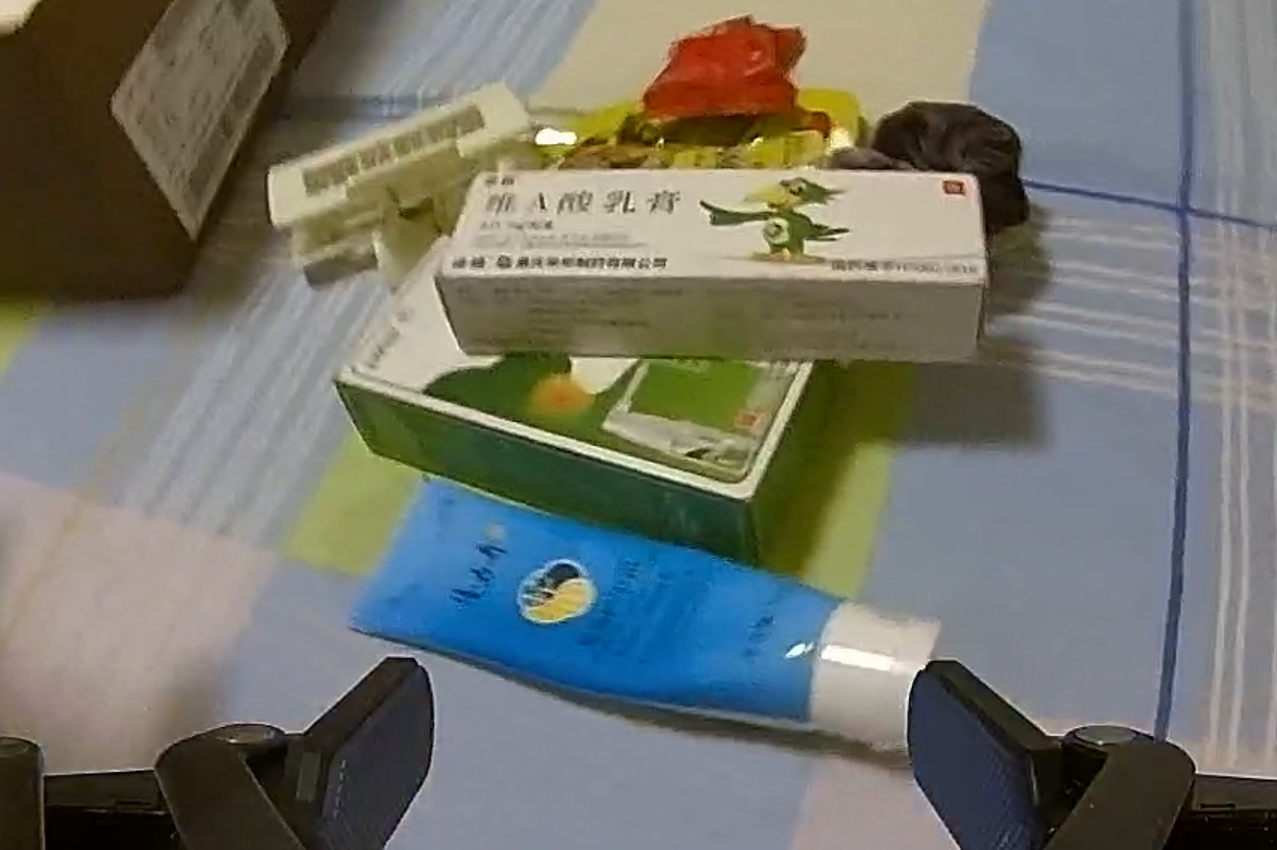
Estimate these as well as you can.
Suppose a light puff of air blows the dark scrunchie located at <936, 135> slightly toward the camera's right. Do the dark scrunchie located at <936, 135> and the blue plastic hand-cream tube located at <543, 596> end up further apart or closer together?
further apart

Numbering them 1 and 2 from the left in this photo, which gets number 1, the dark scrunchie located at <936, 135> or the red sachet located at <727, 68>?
the red sachet

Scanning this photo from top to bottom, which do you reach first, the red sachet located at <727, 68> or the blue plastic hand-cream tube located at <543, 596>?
the red sachet

